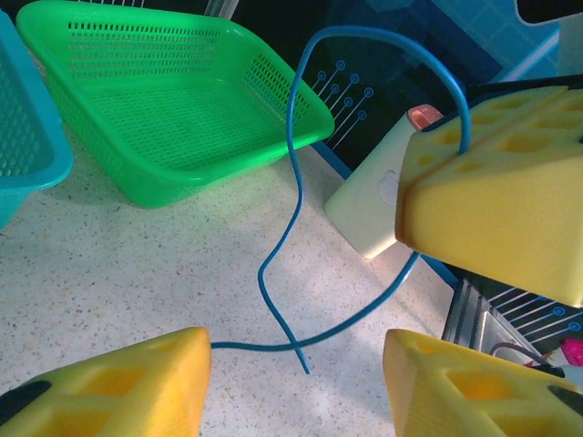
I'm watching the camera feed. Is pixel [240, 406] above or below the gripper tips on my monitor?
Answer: below
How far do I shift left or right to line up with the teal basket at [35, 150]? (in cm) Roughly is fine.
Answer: 21 centimetres left
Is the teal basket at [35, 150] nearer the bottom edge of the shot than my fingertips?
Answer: no
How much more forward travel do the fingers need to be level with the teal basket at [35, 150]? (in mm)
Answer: around 200 millimetres
